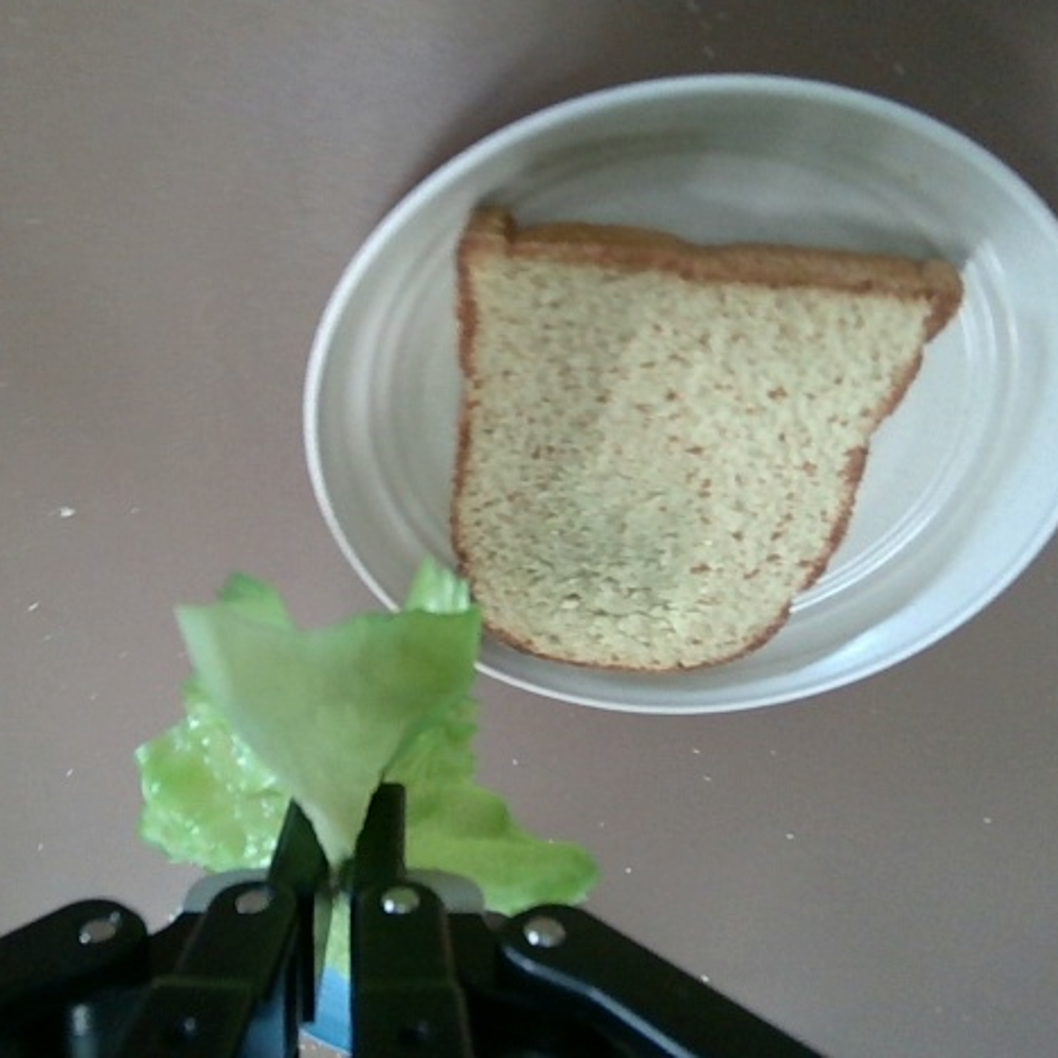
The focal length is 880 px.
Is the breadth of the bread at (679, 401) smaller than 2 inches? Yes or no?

No.

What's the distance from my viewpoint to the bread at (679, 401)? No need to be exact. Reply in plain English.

The distance between the camera and the bread at (679, 401) comes out to 9 inches.

